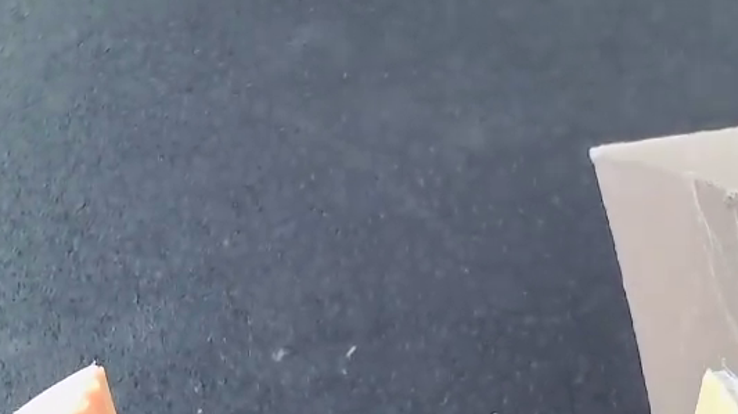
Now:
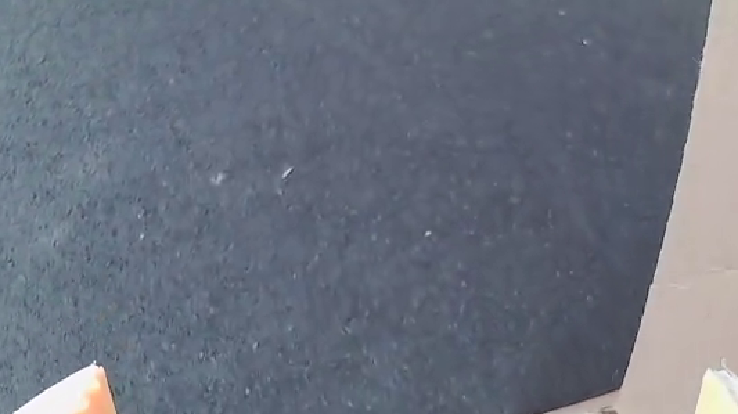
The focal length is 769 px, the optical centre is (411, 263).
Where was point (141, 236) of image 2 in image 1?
[199, 410]
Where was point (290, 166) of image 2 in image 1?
[354, 345]
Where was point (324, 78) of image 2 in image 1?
[389, 247]
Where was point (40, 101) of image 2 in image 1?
[84, 252]
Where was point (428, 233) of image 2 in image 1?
out of view
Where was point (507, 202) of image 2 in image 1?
[573, 383]
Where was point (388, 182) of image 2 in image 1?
[455, 363]
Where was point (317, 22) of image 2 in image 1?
[380, 182]
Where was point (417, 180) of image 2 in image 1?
[484, 361]
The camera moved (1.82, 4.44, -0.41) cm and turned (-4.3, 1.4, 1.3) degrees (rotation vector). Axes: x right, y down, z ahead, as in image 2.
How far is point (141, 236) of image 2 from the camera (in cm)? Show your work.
Same point in image 1: (199, 410)
Lens distortion: too large to triangulate
Depth ≈ 26.5 cm
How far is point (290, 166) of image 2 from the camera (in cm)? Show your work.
Same point in image 1: (354, 345)
Lens distortion: small
With the camera's turn undone = (354, 345) rotated by (4.3, -1.4, -1.3) degrees = (337, 289)
Shift in y = 289 - 166 = 123 px
Pixels from centre = 289 - 263 = 26 px
Depth = (focal length × move down - pixels from centre × move ahead) / shift = (769 × 4.44 - 26 × (-0.41)) / 123 = (3414.36 - (-10.66)) / 123 = 3425.02 / 123 = 27.8 cm
